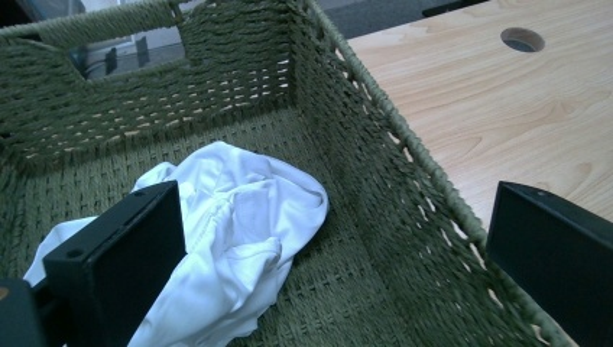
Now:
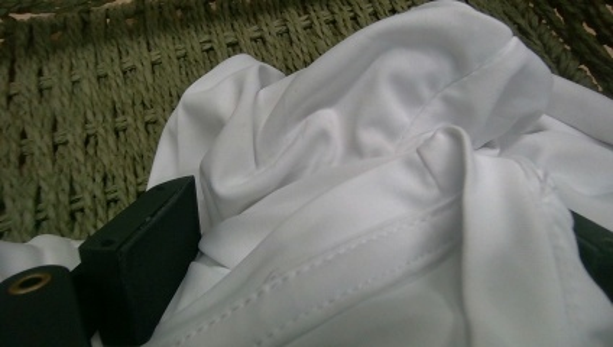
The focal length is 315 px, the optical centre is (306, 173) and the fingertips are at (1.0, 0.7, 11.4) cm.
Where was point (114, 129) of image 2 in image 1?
[108, 197]
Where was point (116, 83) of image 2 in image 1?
[110, 176]
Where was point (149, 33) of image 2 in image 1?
[127, 152]
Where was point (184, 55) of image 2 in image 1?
[142, 161]
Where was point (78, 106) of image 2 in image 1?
[92, 189]
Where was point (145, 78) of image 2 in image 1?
[123, 173]
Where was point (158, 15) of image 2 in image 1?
[131, 142]
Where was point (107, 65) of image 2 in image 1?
[106, 169]
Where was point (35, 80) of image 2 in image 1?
[73, 178]
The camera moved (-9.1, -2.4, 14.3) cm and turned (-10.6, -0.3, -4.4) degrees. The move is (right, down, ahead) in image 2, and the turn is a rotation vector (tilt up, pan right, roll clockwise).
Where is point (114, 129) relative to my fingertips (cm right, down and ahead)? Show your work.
In image 1: (108, 197)
Lens distortion: small
Corrected for the turn = (108, 197) rotated by (10.6, 0.3, 4.4) degrees = (110, 123)
Shift in y = 123 − 129 = -6 px, too small to triangulate
Depth ≈ 11.9 cm
Right of the camera = (x − centre x) × depth ÷ focal length = (114 − 306) × 11.9 ÷ 315 = -7.3 cm
Down from the camera = (y − centre y) × depth ÷ focal length = (129 − 173) × 11.9 ÷ 315 = -1.7 cm
From the fingertips = (right, down, depth) − fingertips = (-7.3, -1.7, 11.9) − (1.0, 0.7, 11.4) = (-8.3, -2.4, 0.5) cm
Between the fingers? no
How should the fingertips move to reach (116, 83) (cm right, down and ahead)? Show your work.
In image 1: (110, 176)
Lens distortion: small, but the parallax is too slight for a reliable depth
Depth ≈ 12.6 cm
Right of the camera = (x − centre x) × depth ÷ focal length = (116 − 306) × 12.6 ÷ 315 = -7.6 cm
Down from the camera = (y − centre y) × depth ÷ focal length = (83 − 173) × 12.6 ÷ 315 = -3.6 cm
From the fingertips = (right, down, depth) − fingertips = (-7.6, -3.6, 12.6) − (1.0, 0.7, 11.4) = (-8.6, -4.3, 1.2) cm
Between the fingers? no
